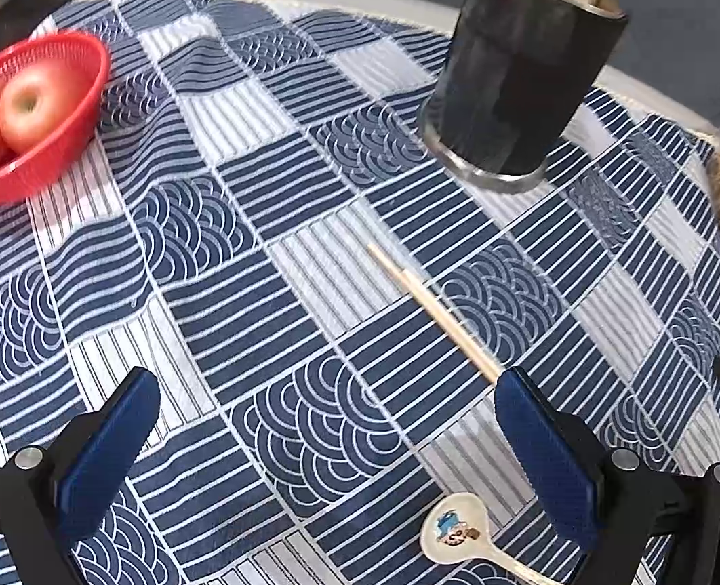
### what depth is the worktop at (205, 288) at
The worktop at (205, 288) sits about 23.5cm away.

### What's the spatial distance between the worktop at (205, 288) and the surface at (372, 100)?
Looks like 20.6cm.

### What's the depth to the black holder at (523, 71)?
21.0cm.

